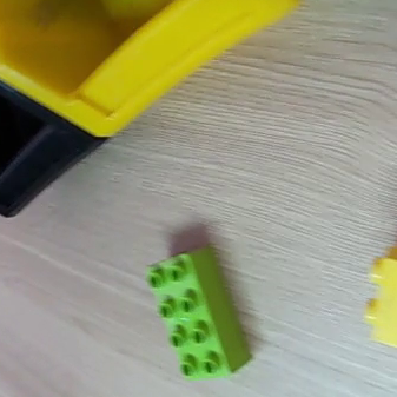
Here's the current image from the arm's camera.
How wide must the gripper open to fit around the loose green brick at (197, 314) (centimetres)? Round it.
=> Looks like 4 cm.
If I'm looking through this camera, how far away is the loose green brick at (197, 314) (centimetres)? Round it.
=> 24 cm from the camera.
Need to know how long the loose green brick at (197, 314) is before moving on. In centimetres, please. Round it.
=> close to 6 cm
